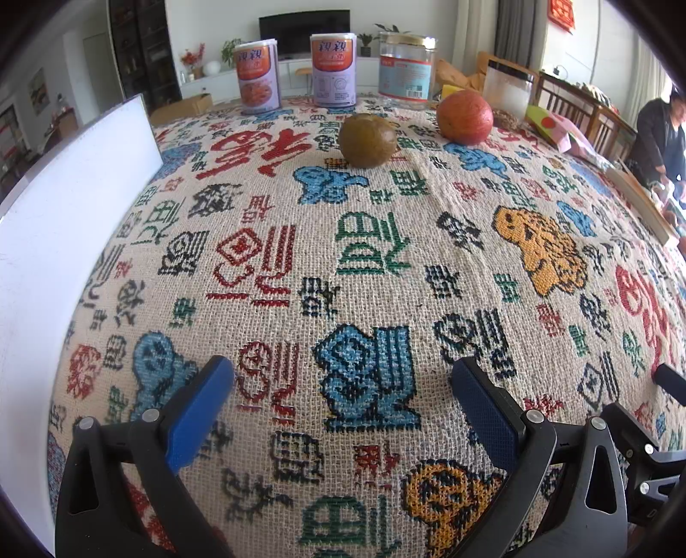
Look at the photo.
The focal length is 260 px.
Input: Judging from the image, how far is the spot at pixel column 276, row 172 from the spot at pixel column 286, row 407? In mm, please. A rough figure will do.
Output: about 186 mm
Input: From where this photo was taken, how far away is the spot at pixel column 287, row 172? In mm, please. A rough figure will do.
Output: about 208 mm
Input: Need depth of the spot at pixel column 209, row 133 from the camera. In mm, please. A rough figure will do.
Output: about 293 mm
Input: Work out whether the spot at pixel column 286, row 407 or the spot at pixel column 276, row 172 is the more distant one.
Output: the spot at pixel column 276, row 172
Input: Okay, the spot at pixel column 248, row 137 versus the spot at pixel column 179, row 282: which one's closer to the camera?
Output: the spot at pixel column 179, row 282
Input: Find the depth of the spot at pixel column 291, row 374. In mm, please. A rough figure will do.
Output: about 110 mm
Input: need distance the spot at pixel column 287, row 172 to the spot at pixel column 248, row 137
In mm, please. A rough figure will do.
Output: about 119 mm
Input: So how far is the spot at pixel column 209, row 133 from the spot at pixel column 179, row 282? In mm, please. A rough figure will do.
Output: about 272 mm
